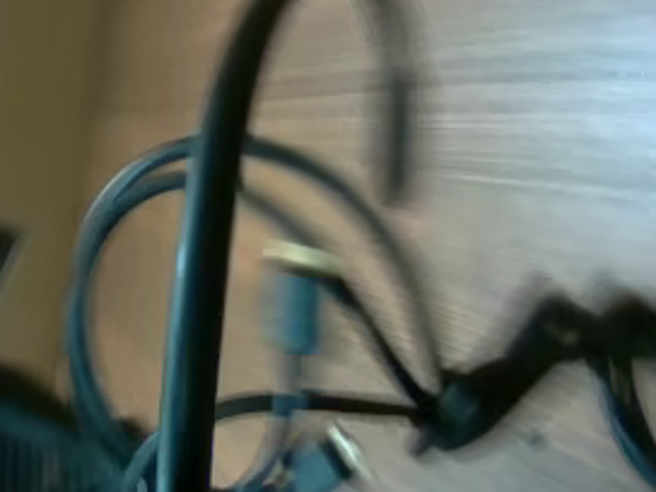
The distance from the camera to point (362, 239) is 18 in.
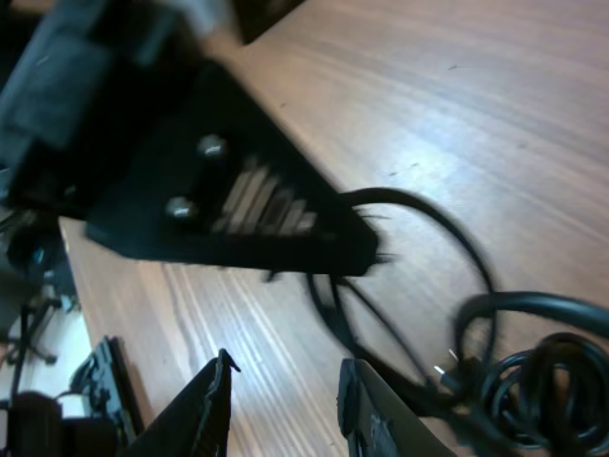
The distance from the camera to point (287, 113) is 20 in.
